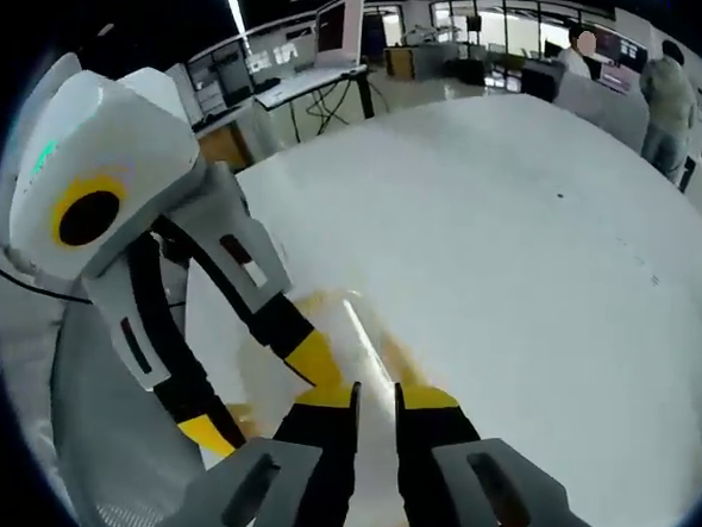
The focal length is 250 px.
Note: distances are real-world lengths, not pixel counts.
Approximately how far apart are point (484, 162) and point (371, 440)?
44.3 centimetres

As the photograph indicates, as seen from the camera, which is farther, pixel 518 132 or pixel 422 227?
pixel 518 132

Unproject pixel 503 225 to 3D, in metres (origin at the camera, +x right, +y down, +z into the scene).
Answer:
(0.195, -0.051, 0.279)

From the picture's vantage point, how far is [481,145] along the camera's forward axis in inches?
16.28

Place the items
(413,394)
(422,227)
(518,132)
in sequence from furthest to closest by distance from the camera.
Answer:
(518,132), (422,227), (413,394)

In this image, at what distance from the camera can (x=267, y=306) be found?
0.10 m

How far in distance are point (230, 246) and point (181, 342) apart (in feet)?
0.19

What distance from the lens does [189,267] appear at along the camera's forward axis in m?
0.39

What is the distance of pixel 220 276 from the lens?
0.10 metres

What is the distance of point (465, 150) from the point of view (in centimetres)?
40.9

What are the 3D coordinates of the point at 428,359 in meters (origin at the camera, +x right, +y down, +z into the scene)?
(0.069, 0.086, 0.206)

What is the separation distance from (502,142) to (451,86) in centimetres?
412.9

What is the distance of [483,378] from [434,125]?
21.53 inches

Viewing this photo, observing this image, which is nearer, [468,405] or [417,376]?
[468,405]

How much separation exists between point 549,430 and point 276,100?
72.9 cm

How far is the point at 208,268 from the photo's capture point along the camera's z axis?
3.90 inches

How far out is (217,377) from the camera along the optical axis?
241 mm

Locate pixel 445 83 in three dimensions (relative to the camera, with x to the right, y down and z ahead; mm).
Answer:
(1562, -3173, 3349)

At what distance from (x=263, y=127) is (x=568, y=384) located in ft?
7.76

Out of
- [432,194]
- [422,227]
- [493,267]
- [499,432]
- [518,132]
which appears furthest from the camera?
[518,132]

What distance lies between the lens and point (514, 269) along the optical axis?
237 mm

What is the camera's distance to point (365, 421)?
7.25 inches
